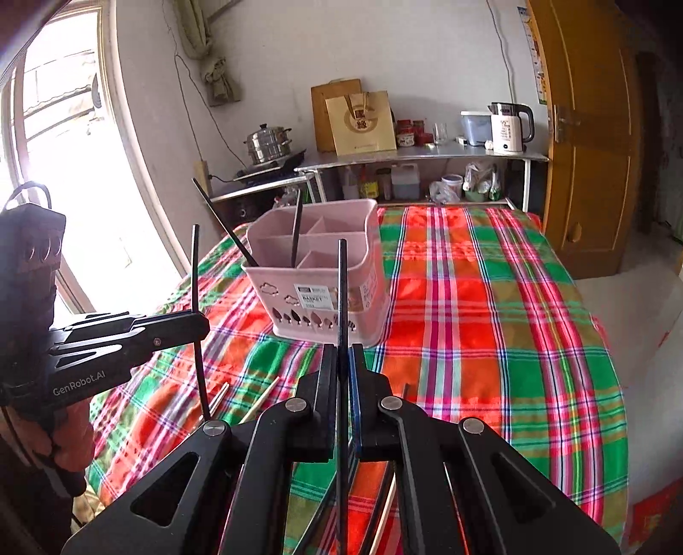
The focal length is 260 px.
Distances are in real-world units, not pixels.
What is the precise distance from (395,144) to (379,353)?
1206 millimetres

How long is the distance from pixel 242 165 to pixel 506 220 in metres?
1.747

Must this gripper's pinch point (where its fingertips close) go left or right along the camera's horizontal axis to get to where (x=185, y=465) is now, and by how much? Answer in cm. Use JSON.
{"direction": "left", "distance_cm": 4.5}

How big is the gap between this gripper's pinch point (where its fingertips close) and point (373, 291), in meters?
0.160

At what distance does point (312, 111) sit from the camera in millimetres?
1369

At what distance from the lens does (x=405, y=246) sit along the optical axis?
0.456 m

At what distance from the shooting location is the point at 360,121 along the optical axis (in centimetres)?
112.1

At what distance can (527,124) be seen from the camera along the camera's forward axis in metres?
0.758

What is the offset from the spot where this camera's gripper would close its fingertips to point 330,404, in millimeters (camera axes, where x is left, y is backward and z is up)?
(4, 46, -3)

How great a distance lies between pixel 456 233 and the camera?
458 mm

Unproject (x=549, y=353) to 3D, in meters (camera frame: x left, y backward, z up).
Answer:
(-0.235, -0.218, -0.075)

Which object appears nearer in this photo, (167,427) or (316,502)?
(316,502)

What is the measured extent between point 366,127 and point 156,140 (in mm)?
1128

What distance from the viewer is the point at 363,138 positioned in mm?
1179

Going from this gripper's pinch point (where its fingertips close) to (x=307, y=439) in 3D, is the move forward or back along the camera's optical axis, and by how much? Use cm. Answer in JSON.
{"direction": "back", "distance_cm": 6.0}

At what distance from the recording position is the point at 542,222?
3.381 feet

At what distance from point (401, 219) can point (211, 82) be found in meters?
1.690

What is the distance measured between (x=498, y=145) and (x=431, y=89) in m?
0.580

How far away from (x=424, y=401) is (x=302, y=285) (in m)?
0.170

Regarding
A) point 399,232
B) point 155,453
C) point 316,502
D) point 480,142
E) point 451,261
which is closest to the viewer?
point 316,502

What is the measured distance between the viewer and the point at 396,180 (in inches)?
55.12

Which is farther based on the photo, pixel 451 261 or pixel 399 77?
pixel 399 77

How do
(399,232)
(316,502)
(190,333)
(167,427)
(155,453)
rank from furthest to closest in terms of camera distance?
(399,232), (167,427), (155,453), (316,502), (190,333)

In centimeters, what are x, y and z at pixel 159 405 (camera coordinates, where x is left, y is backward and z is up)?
(24.8, -27.2, -16.4)

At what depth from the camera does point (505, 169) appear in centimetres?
119.4

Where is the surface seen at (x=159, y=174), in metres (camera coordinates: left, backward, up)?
(0.965, -1.065, 0.600)

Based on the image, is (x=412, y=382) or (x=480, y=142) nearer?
(x=412, y=382)
